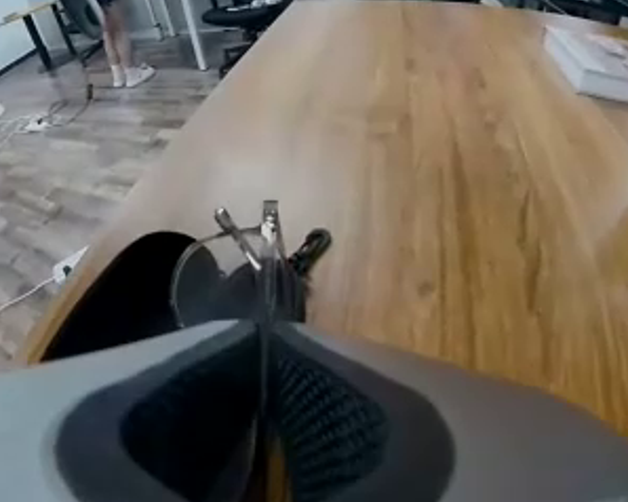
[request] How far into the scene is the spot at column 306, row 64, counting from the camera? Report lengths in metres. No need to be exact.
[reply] 0.42 metres
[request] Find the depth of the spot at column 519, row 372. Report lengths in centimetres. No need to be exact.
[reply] 19 centimetres
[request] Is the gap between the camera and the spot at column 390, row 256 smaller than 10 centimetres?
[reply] nope
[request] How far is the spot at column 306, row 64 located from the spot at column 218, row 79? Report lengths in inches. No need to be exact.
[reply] 79 inches
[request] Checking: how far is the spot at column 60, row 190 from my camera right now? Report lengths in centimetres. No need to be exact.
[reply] 137 centimetres
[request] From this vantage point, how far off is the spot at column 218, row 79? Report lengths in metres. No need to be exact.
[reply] 2.03 metres
